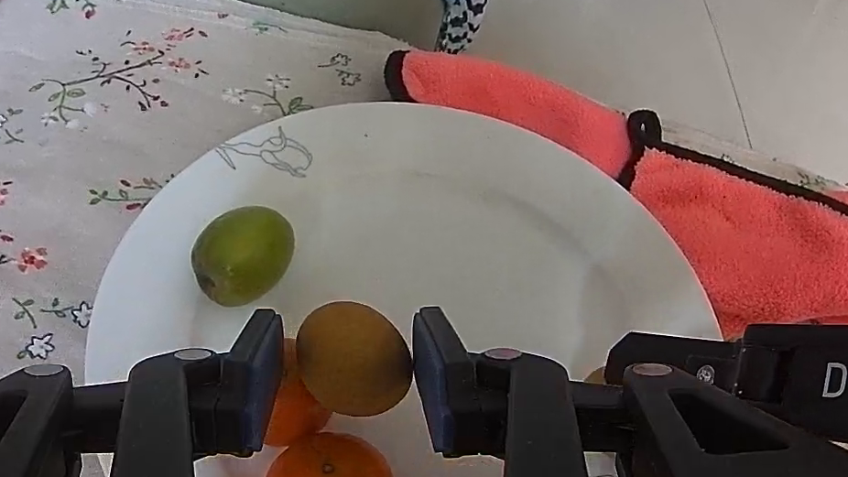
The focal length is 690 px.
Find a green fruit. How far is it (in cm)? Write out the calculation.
Position in the image: (241, 254)
Opposite edges: (200, 286), (287, 221)
Span in pixels = sqrt((287 - 200)^2 + (286 - 221)^2) = 109 px
True span: about 3.4 cm
Depth = focal length * true span / span in pixels = 690 * 3.4 / 109 = 21.5 cm
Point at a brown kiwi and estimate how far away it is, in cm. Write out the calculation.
Position in the image: (353, 357)
Opposite edges: (349, 302), (359, 415)
Span in pixels = sqrt((359 - 349)^2 + (415 - 302)^2) = 113 px
True span: about 2.5 cm
Depth = focal length * true span / span in pixels = 690 * 2.5 / 113 = 15.3 cm
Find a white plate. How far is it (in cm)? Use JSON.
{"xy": [408, 208], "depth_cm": 25.0}
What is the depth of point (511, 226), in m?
0.249
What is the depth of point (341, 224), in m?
0.242
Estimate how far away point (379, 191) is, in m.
0.253
